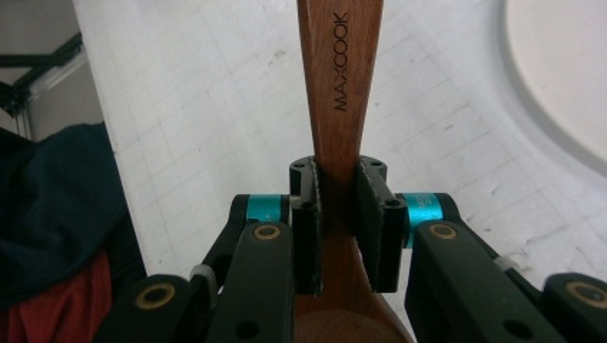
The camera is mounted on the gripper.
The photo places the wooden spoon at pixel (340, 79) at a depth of 0.08 metres.
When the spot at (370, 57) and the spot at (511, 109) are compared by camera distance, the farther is the spot at (511, 109).
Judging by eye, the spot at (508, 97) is 0.17 metres from the camera.
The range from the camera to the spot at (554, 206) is 0.15 metres.
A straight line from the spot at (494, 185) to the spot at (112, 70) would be 0.32 metres long.
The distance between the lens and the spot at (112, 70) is 0.28 metres.
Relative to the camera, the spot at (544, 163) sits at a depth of 0.16 metres.
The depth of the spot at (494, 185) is 0.16 metres.
